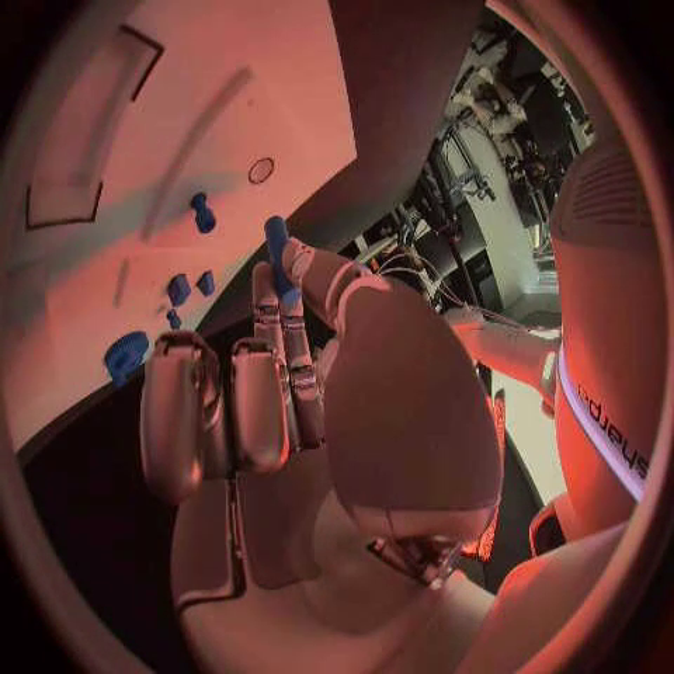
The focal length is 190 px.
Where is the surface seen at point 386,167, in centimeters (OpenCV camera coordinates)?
(9.3, -22.9, 26.2)

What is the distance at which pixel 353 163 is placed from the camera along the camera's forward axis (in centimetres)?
20.2

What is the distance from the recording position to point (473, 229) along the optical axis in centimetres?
105.6

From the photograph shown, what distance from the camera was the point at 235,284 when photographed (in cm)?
28.8

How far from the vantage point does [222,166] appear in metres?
0.09

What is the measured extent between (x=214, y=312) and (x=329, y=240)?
303 millimetres

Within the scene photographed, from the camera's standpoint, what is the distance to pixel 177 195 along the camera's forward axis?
0.267 feet

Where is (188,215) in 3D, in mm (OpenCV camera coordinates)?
(-102, -70, 102)

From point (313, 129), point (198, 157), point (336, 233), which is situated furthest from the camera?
point (336, 233)

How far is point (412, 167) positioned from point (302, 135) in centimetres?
31.7

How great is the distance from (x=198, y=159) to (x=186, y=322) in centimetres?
23.2

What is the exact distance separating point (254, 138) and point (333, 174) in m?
0.13

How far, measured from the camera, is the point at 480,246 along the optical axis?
1.08 meters

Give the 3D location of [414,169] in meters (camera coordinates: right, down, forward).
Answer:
(0.182, -0.294, 0.327)

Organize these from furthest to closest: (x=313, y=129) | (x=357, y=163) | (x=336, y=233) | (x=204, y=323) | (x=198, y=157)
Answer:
(x=336, y=233), (x=204, y=323), (x=357, y=163), (x=313, y=129), (x=198, y=157)

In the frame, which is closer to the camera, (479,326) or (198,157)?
(198,157)

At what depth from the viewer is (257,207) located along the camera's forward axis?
158 mm

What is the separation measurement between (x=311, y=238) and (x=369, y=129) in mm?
219

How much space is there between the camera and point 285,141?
0.363 feet

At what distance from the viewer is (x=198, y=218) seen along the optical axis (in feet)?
0.32

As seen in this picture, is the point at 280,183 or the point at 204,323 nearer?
the point at 280,183

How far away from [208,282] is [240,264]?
7.4cm
